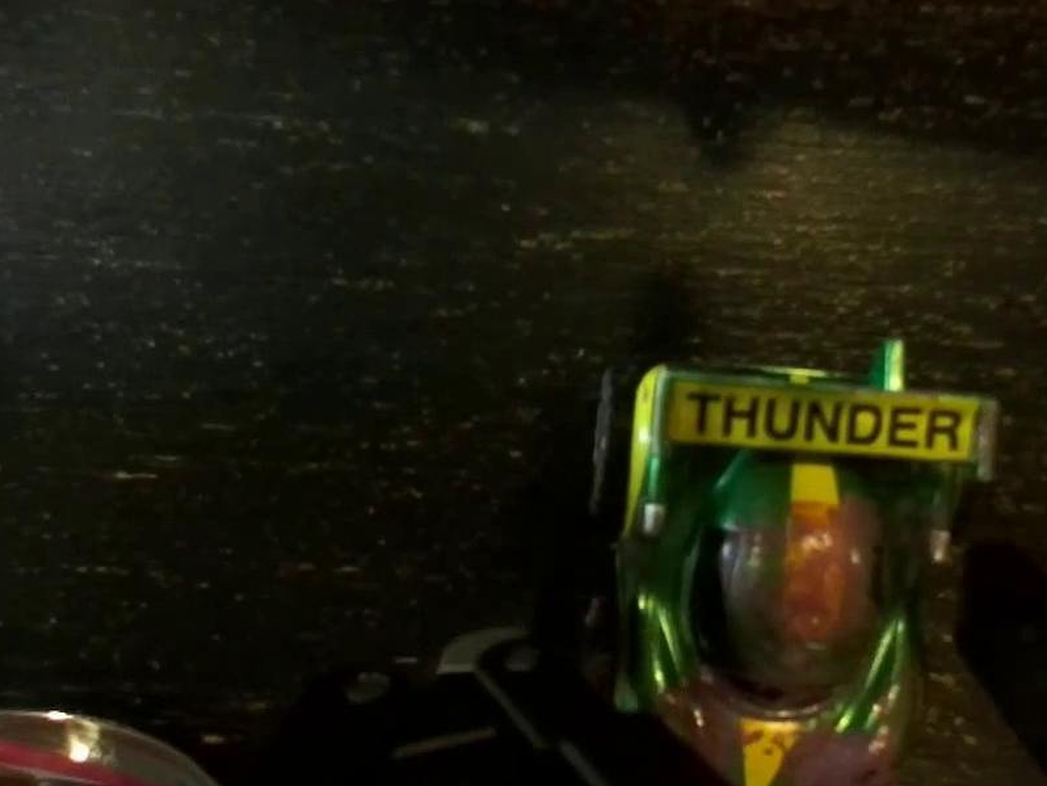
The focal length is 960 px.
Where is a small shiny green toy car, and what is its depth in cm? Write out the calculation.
Position in the image: (802, 467)
Endpoints: (618, 546), (919, 579)
Span in pixels = √((919 - 618)² + (579 - 546)²) = 303 px
Actual span ≈ 5.0 cm
Depth = focal length · actual span / span in pixels = 960 · 5.0 / 303 = 15.8 cm
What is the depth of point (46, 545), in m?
0.19
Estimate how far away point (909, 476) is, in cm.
15.3
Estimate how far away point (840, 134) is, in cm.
18.6
